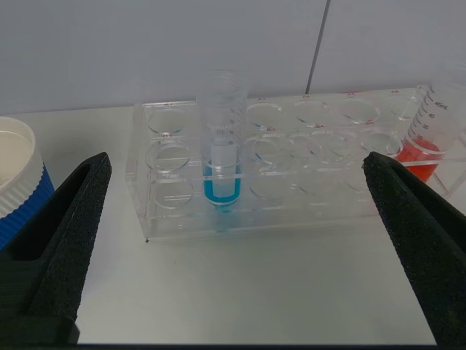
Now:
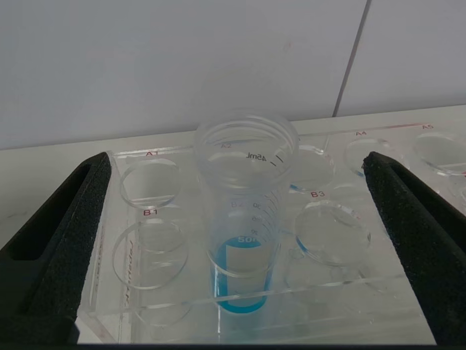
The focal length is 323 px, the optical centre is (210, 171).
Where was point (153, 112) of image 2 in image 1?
[169, 83]
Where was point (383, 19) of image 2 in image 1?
[337, 22]
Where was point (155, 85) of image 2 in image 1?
[172, 63]
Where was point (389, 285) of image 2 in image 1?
[320, 197]
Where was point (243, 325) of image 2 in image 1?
[222, 215]
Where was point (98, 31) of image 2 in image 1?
[134, 21]
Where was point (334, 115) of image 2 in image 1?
[305, 93]
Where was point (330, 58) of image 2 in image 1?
[300, 49]
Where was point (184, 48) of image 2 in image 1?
[194, 36]
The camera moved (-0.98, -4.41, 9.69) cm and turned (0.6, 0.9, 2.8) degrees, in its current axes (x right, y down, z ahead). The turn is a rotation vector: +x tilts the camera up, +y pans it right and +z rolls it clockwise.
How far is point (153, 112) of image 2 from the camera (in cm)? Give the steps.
In image 1: (169, 83)
Lens distortion: small
Without the rotation = (169, 83) rotated by (-0.6, -0.9, -2.8) degrees = (160, 89)
Shift in y = 89 - 112 = -23 px
Pixels from centre = 89 - 171 = -82 px
Depth = (focal length · move down - pixels from centre · move ahead) / shift = (323 · (-4.41) - (-82) · 9.69) / (-23) = (-1424.43 - (-794.58)) / (-23) = -629.85 / (-23) = 27.4 cm
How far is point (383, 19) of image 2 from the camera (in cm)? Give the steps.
In image 1: (337, 22)
Lens distortion: small
Without the rotation = (337, 22) rotated by (-0.6, -0.9, -2.8) degrees = (323, 21)
Shift in x = 323 - 383 = -60 px
Pixels from centre = 323 - 210 = 113 px
Depth = (focal length · move right - pixels from centre · move ahead) / shift = (323 · (-0.98) - 113 · 9.69) / (-60) = (-316.54 - 1094.97) / (-60) = -1411.51 / (-60) = 23.5 cm
